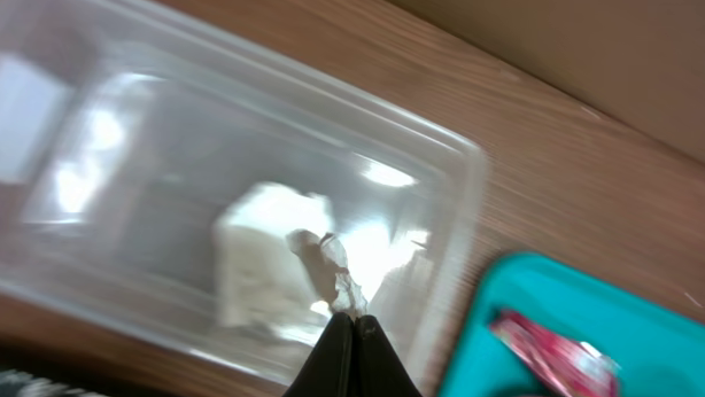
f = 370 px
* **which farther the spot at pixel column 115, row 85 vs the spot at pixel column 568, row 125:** spot at pixel column 568, row 125
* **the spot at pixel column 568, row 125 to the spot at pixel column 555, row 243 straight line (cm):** 12.2
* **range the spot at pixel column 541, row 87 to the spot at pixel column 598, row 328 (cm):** 24.5
